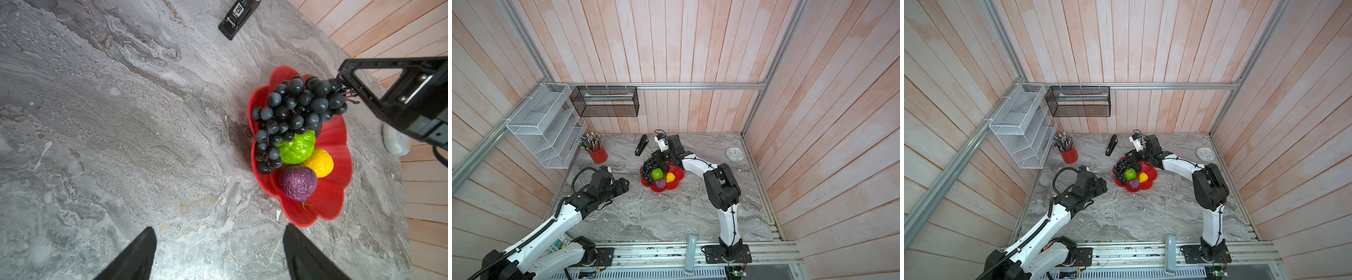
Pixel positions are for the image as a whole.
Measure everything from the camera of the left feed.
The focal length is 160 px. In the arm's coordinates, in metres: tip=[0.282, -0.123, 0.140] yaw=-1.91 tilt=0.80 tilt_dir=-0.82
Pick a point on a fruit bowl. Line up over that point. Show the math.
Fruit bowl: at (323, 214)
Going straight down, the gripper lands at: (176, 206)
Offset right in the picture ≈ 0.238 m
Offset up in the picture ≈ -0.022 m
Picture right, in the arm's axes = (cos(yaw), sin(yaw)) = (cos(-1.91), sin(-1.91)) = (-0.333, -0.943)
Picture up, in the arm's axes = (-sin(yaw), cos(yaw)) = (0.943, -0.333)
Move = offset right × picture right + offset up × picture up = 0.238 × (-0.333, -0.943) + (-0.022) × (0.943, -0.333) = (-0.100, -0.217) m
Goal = tip + move = (0.282, -0.123) + (-0.100, -0.217) = (0.182, -0.340) m
Distance to move = √((-0.100)² + (-0.217)²) = 0.239 m
Lined up to begin with (within 0.02 m)? 0.239 ≥ 0.02, so no
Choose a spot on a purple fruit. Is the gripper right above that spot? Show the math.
Purple fruit: at (298, 182)
Going straight down, the gripper lands at: (176, 206)
Offset right in the picture ≈ 0.163 m
Offset up in the picture ≈ 0.027 m
Picture right, in the arm's axes = (cos(yaw), sin(yaw)) = (cos(-1.91), sin(-1.91)) = (-0.333, -0.943)
Picture up, in the arm's axes = (-sin(yaw), cos(yaw)) = (0.943, -0.333)
Move = offset right × picture right + offset up × picture up = 0.163 × (-0.333, -0.943) + 0.027 × (0.943, -0.333) = (-0.029, -0.163) m
Goal = tip + move = (0.282, -0.123) + (-0.029, -0.163) = (0.253, -0.286) m
Distance to move = √((-0.029)² + (-0.163)²) = 0.166 m
Lined up (within 0.02 m)? 0.166 ≥ 0.02, so no
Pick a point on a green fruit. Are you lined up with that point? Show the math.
Green fruit: at (297, 149)
Going straight down, the gripper lands at: (176, 206)
Offset right in the picture ≈ 0.164 m
Offset up in the picture ≈ 0.072 m
Picture right, in the arm's axes = (cos(yaw), sin(yaw)) = (cos(-1.91), sin(-1.91)) = (-0.333, -0.943)
Picture up, in the arm's axes = (-sin(yaw), cos(yaw)) = (0.943, -0.333)
Move = offset right × picture right + offset up × picture up = 0.164 × (-0.333, -0.943) + 0.072 × (0.943, -0.333) = (0.013, -0.179) m
Goal = tip + move = (0.282, -0.123) + (0.013, -0.179) = (0.295, -0.302) m
Distance to move = √(0.013² + (-0.179)²) = 0.179 m
Lined up (within 0.02 m)? 0.179 ≥ 0.02, so no
